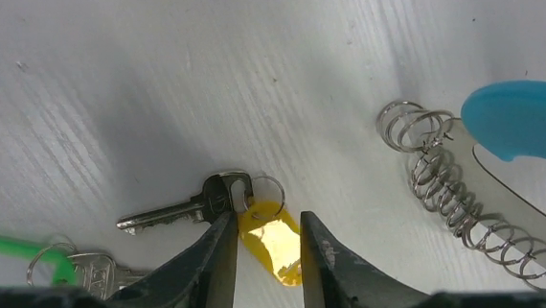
Where, left or right, would the green-tagged key @ 90,271 be in a left-right mirrored copy of the picture? Right
If one person said the green-tagged key @ 90,271 is left of the yellow-tagged key @ 272,243 and another said the yellow-tagged key @ 272,243 is left of the green-tagged key @ 90,271, which claim would be wrong, the second claim or the first claim? The second claim
